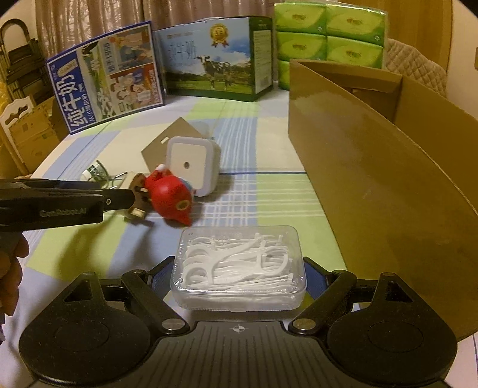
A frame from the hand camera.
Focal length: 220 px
Determine whether the floss box at (226, 268) is wider than 0.032 metres.
a) No b) Yes
b
Tell me: the cardboard box at (220, 58) or the floss box at (226, 268), which is nearer the camera?
a) the floss box b) the cardboard box
a
